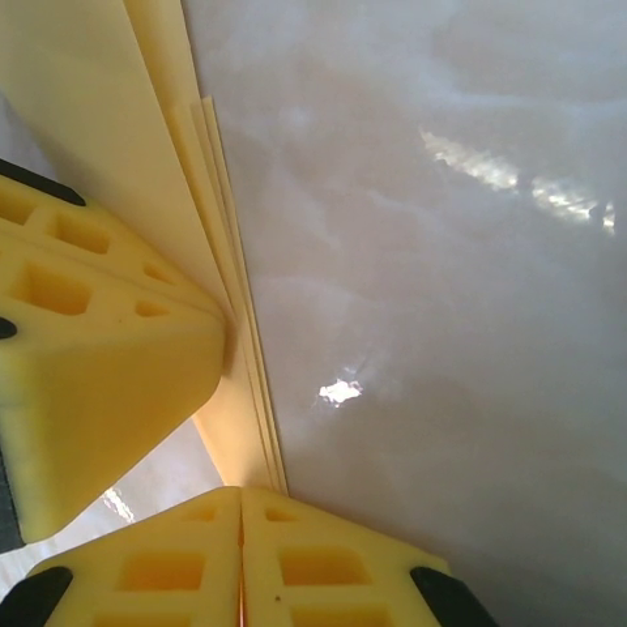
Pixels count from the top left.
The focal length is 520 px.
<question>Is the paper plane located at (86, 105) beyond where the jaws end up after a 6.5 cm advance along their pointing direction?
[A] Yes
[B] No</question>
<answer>B</answer>
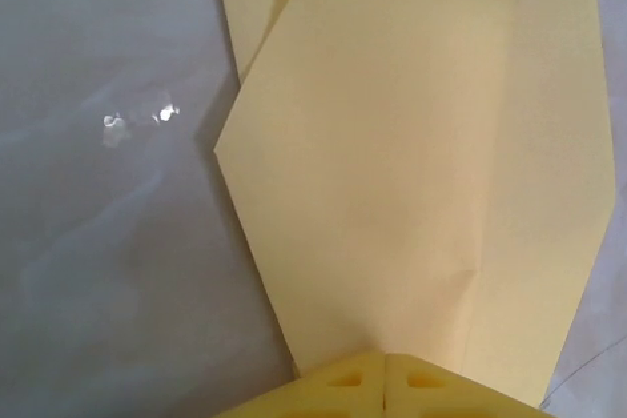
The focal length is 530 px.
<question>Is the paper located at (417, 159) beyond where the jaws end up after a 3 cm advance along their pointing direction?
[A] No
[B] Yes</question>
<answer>A</answer>
